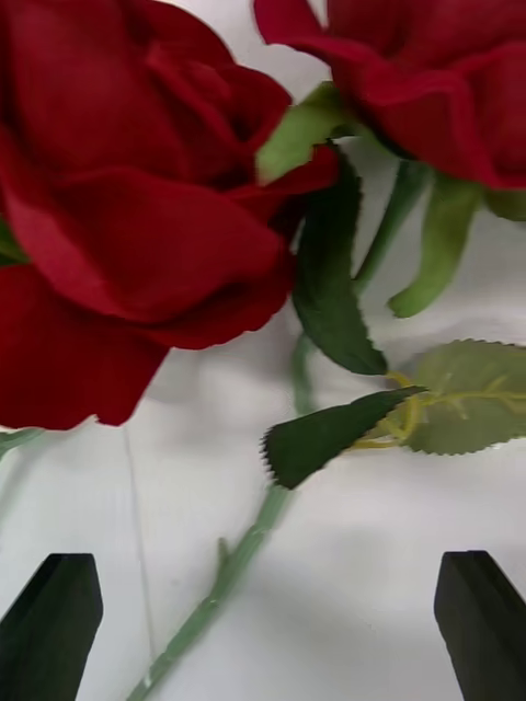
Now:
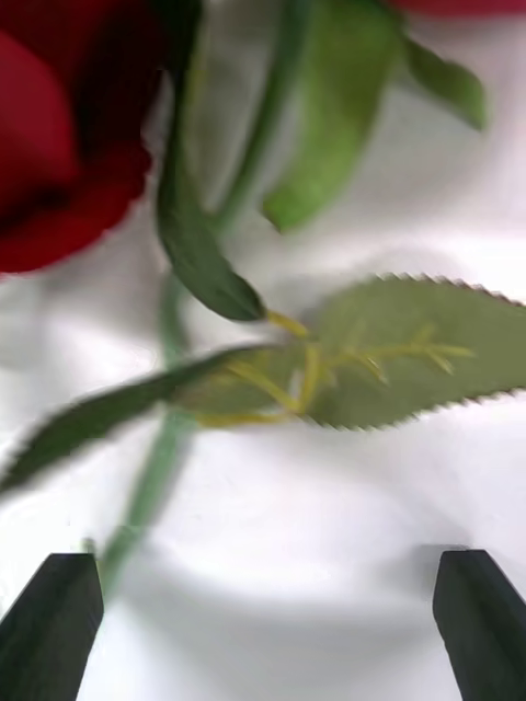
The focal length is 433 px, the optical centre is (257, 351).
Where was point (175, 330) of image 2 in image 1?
[303, 378]
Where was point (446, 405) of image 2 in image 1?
[515, 437]
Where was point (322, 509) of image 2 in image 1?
[415, 519]
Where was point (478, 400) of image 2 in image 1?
out of view
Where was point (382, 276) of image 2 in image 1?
[464, 341]
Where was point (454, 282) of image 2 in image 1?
[518, 344]
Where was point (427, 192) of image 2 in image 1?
[495, 279]
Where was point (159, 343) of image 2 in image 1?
[291, 386]
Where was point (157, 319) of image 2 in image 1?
[288, 370]
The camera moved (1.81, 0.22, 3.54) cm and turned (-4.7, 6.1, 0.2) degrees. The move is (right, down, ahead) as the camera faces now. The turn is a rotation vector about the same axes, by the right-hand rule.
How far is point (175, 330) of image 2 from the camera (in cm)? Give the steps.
Match in image 1: (303, 378)
Lens distortion: small
With the camera's turn undone = (303, 378) rotated by (4.7, -6.1, -0.2) degrees = (257, 342)
Parallax in x = 257 - 175 = 82 px
Pixels from centre = 257 - 257 = 0 px
Depth = (focal length × move right - pixels from centre × move ahead) / parallax = (433 × 1.81 - 0 × 3.54) / 82 = (783.73 - 0) / 82 = 783.73 / 82 = 9.6 cm
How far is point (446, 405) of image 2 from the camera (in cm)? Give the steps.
Match in image 1: (515, 437)
Lens distortion: small
With the camera's turn undone = (515, 437) rotated by (4.7, -6.1, -0.2) degrees = (454, 396)
Parallax in y = 396 - 405 = -9 px, too small to triangulate
Depth by eye ≈ 9.2 cm
